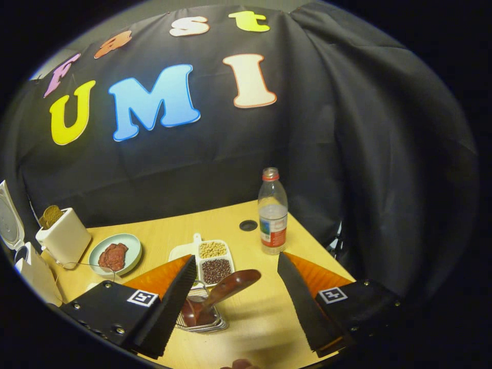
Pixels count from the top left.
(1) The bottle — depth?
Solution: Approximately 0.301 m.
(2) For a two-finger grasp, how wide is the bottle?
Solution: Approximately 0.056 m.
